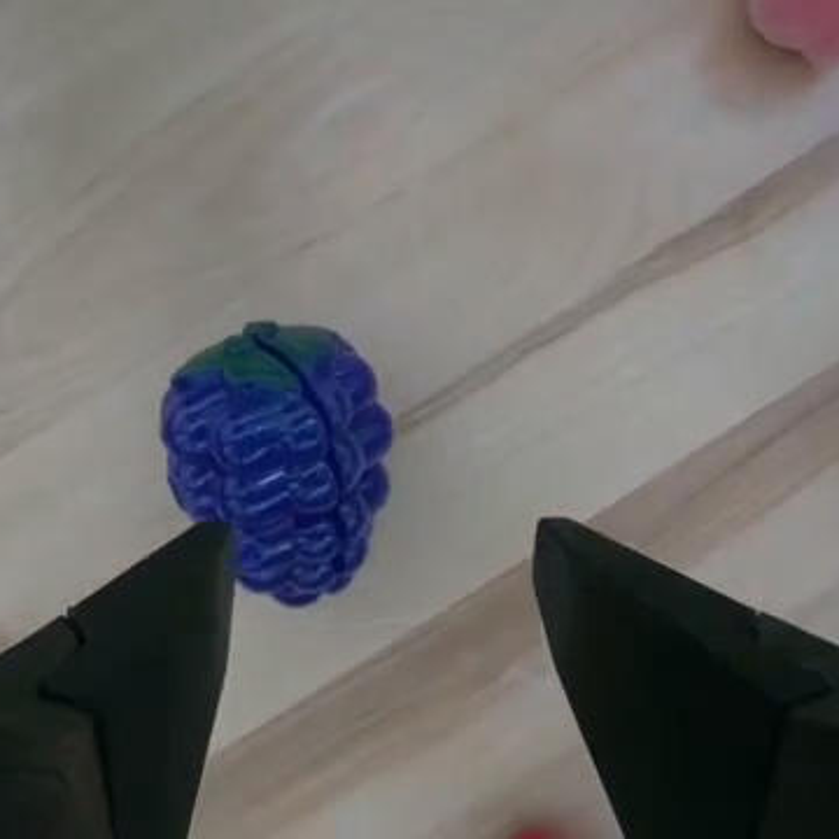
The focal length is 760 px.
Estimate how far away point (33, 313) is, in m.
0.189
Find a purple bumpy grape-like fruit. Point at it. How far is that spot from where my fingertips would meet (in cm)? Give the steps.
Where the fingertips would meet: pixel (393, 557), depth ≈ 11.0 cm
Purple bumpy grape-like fruit: pixel (278, 429), depth ≈ 14.3 cm
Forward = object depth - fingertip depth = 14.3 - 11.0 = 3.3 cm
Right of the fingertips ≈ -1.9 cm
Down from the fingertips ≈ -1.8 cm
Straight-line distance = sqrt(forward^2 + right^2 + down^2) = sqrt(3.3^2 + (-1.9)^2 + (-1.8)^2) = 4.2 cm
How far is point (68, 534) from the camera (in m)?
0.191
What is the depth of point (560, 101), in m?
0.184
